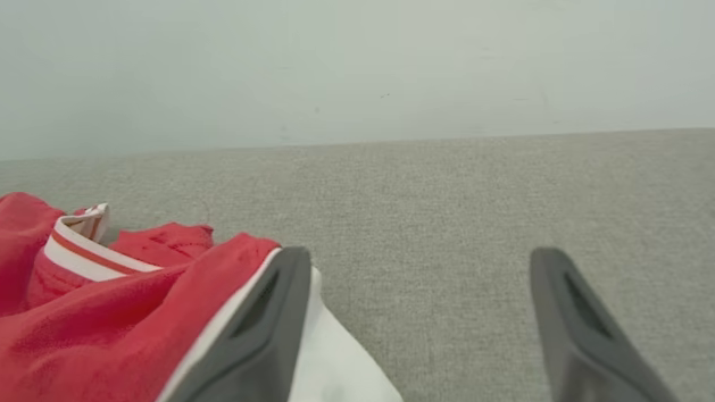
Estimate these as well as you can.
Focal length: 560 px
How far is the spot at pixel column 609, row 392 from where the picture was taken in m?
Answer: approximately 0.072 m
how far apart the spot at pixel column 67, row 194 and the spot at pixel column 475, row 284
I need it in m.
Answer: approximately 0.274 m
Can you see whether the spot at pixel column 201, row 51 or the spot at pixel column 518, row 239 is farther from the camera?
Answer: the spot at pixel column 201, row 51
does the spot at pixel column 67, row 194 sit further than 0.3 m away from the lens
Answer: yes
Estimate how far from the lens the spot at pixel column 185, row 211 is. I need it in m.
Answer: approximately 0.336 m
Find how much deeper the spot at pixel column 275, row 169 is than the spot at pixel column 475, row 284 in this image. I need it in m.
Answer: approximately 0.137 m
